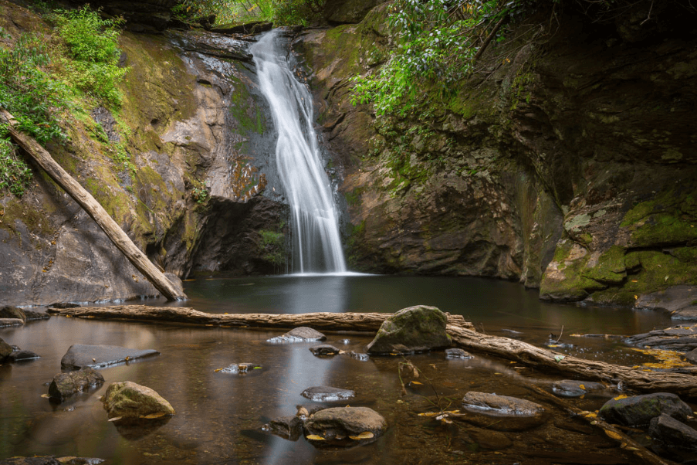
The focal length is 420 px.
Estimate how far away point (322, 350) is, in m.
4.211
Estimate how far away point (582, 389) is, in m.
2.949
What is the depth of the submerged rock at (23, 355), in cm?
400.8
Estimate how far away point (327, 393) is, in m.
2.971
